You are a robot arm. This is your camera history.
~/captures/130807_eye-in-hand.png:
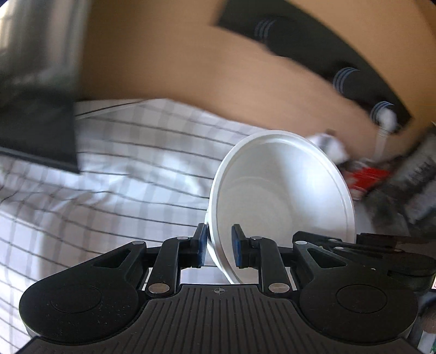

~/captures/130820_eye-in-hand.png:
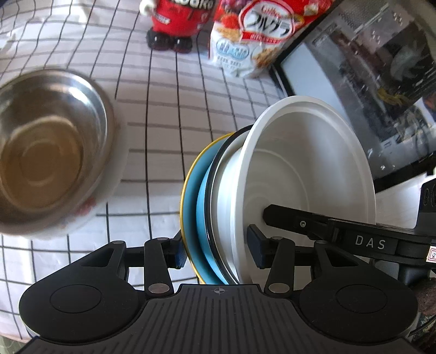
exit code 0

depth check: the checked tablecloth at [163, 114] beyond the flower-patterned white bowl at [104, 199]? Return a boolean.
True

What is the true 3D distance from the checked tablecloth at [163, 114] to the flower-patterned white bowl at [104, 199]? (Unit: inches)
6.0 inches or so.

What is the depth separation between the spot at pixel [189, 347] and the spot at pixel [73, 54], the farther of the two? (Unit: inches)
It's 7.5 inches farther away.

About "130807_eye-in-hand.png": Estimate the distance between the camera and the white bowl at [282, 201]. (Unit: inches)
Approximately 7.3 inches.

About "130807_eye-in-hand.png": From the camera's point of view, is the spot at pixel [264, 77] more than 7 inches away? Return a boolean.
True

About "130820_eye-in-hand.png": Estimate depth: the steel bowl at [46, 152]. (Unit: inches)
The camera is 6.4 inches from the steel bowl at [46, 152].

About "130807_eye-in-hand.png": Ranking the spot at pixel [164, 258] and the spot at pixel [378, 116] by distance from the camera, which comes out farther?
The spot at pixel [378, 116] is further.

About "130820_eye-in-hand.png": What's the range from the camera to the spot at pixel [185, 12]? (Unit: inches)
Approximately 9.2 inches.

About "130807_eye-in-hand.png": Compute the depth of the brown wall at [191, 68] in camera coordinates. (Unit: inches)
Maybe 11.1 inches.

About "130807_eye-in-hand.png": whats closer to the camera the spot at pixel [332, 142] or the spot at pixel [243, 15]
The spot at pixel [243, 15] is closer.

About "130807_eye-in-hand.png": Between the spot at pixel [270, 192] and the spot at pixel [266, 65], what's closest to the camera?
The spot at pixel [270, 192] sits closer.

